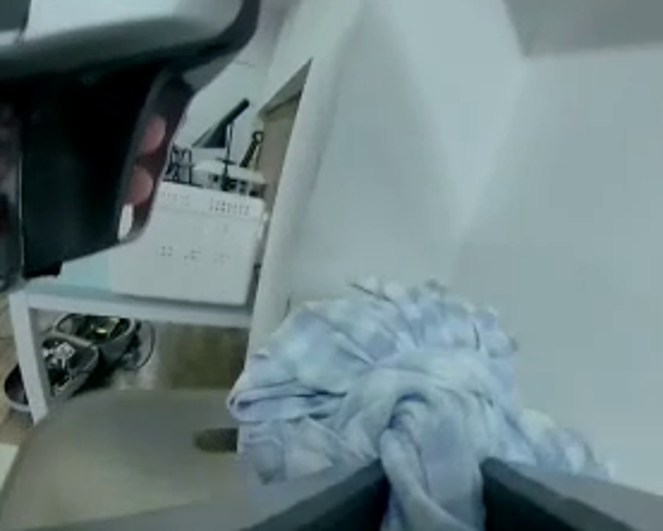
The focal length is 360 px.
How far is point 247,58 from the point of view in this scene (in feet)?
14.785

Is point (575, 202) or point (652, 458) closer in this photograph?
point (652, 458)

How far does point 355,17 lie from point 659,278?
0.356 m

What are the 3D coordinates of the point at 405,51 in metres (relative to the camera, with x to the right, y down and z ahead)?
(0.062, -0.212, 0.325)

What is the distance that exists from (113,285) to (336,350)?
808mm

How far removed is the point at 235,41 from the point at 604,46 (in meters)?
0.331

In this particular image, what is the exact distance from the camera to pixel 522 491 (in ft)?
0.231

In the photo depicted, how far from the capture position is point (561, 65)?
290mm

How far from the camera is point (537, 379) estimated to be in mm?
278

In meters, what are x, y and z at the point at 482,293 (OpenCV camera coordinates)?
(0.162, 0.030, 0.367)

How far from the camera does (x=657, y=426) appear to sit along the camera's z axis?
0.165 meters

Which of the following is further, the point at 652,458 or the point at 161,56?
the point at 652,458

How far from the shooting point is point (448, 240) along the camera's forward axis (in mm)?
402

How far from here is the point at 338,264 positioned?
0.385m

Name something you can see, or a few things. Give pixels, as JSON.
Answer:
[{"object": "bunched blue-and-white checked cloth", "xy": [381, 364]}]

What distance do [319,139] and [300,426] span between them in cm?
29.7

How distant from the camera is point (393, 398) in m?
0.104
